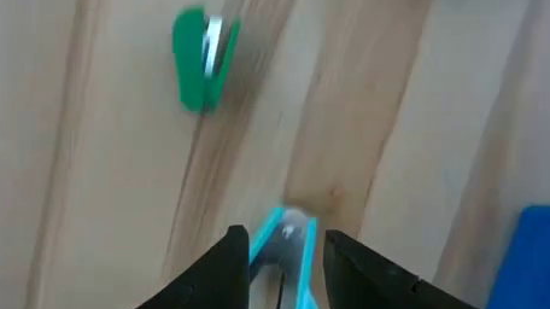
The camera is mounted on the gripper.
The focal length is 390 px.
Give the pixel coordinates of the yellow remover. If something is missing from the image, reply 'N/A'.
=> N/A
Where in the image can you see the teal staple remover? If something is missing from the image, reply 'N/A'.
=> 287,273
